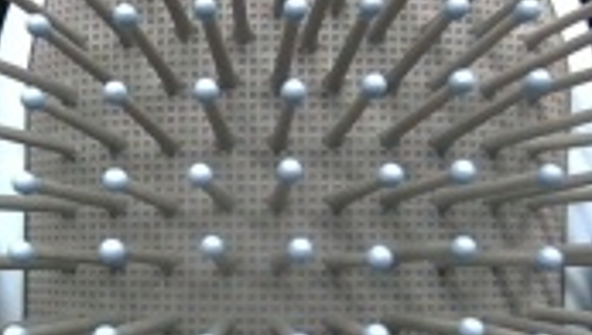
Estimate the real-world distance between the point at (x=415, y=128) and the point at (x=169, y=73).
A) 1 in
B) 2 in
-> A)
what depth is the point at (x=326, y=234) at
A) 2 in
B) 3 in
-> B)
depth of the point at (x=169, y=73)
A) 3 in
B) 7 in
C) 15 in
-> A)
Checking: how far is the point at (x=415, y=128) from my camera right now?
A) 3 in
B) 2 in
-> A)
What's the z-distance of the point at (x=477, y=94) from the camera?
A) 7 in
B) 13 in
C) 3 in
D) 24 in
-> C)
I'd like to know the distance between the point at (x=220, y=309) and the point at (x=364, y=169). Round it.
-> 1 in
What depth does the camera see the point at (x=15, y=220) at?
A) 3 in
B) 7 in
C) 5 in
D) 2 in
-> A)
